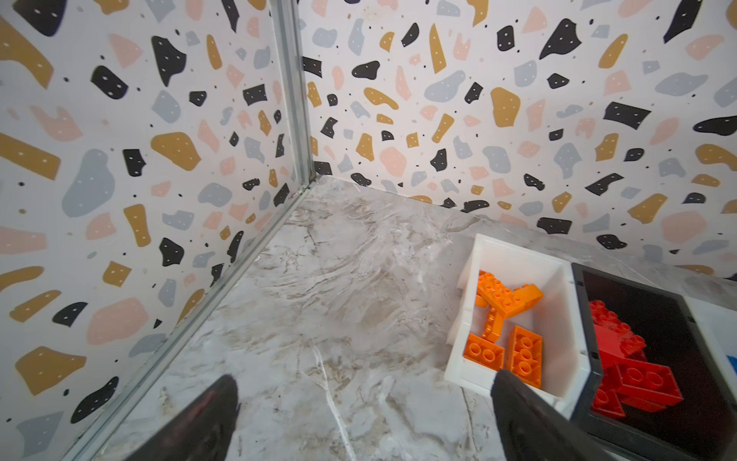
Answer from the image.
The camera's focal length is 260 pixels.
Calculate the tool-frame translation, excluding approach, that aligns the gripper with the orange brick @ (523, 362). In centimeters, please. 18.9 centimeters to the right, 16.4 centimeters down.
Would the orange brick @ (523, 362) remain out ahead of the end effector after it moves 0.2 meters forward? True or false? False.
